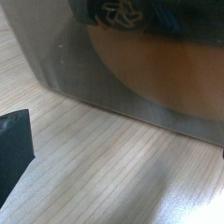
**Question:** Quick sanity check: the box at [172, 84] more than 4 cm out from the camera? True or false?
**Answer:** True

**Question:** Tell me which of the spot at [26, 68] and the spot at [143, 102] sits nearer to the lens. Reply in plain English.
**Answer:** Looking at the spot at [26, 68] and the spot at [143, 102], the camera sits closer to the spot at [143, 102].

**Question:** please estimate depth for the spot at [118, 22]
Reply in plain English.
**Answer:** From where the picture was taken, the spot at [118, 22] is about 7.7 cm away.

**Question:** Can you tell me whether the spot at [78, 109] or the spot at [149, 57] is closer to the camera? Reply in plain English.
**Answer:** Comparing the spot at [78, 109] with the spot at [149, 57], the nearer to the camera is the spot at [149, 57].

